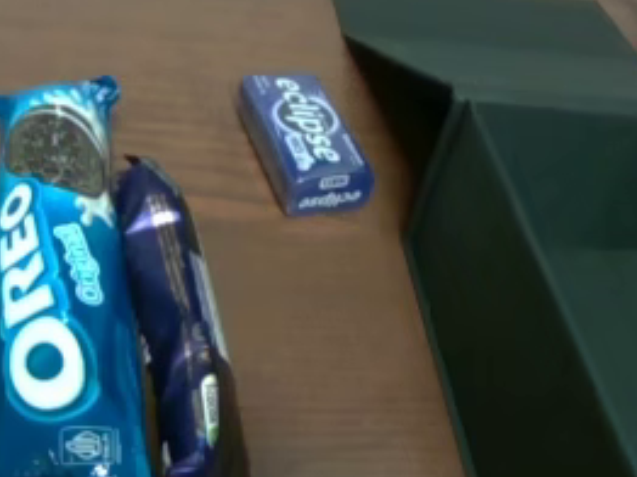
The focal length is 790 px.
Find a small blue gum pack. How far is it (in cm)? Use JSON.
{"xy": [305, 142], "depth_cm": 34.8}
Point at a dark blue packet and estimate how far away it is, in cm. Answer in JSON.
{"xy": [173, 344], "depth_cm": 25.4}
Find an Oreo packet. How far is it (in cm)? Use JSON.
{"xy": [59, 320], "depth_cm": 23.7}
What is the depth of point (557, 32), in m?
0.518
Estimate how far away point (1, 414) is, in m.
0.218
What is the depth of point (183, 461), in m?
0.220
